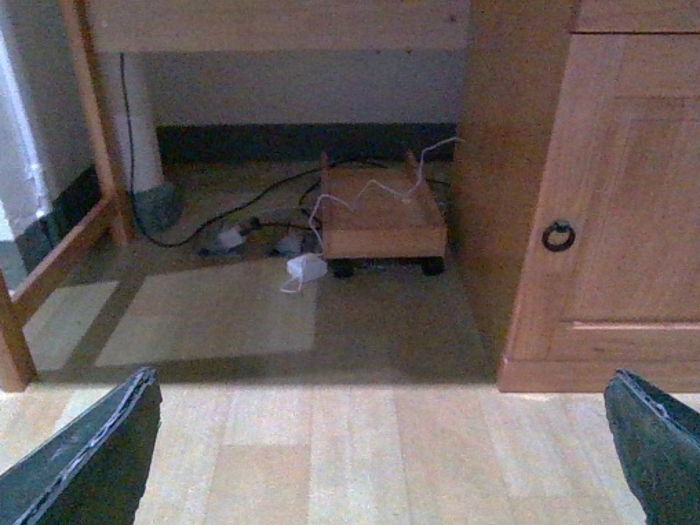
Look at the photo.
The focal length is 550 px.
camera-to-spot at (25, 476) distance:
7.1 centimeters
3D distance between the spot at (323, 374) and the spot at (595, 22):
62.3 centimeters
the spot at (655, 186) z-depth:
69.4 centimeters
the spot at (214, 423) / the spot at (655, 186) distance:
68.3 centimeters
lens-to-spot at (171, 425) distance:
80.5 centimeters
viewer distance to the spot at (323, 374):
90.6 centimeters
